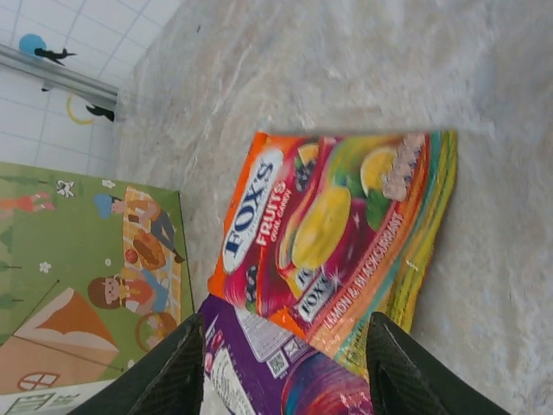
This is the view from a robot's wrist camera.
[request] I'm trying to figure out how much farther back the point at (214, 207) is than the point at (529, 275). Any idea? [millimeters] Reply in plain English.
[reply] Close to 206 mm.
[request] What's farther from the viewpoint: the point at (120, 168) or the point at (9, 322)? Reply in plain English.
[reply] Probably the point at (120, 168).
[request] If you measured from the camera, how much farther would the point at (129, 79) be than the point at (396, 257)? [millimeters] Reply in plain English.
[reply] Just about 529 mm.
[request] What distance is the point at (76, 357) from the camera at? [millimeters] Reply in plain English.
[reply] About 254 mm.
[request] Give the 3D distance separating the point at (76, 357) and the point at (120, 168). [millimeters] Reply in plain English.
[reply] I get 446 mm.
